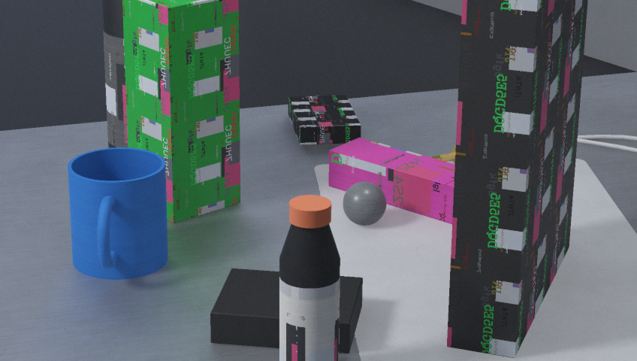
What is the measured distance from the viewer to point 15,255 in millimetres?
1335

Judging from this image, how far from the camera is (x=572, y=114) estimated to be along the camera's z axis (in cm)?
127.5

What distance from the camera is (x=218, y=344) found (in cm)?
118.5

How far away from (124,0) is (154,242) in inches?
9.07

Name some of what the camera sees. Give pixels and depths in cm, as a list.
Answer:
- ball (364, 203): 137.7 cm
- box (323, 119): 161.0 cm

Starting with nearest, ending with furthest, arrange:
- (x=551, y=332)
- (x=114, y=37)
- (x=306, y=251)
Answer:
(x=306, y=251)
(x=551, y=332)
(x=114, y=37)

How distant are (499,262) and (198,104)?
363 mm

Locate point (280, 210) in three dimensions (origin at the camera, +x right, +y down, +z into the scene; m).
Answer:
(-0.035, 0.028, 1.433)

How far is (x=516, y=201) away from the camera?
1.12 meters

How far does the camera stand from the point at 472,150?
111.8cm

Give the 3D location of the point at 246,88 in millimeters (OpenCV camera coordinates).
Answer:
(-222, -282, 4714)

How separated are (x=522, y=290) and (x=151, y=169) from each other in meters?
0.35

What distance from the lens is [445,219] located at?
140.8 cm

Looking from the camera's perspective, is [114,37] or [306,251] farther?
[114,37]

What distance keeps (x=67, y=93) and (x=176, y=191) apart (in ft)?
10.92

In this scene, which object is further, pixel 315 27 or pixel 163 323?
pixel 315 27

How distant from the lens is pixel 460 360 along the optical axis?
116.3 centimetres

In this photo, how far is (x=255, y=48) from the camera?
510.8cm
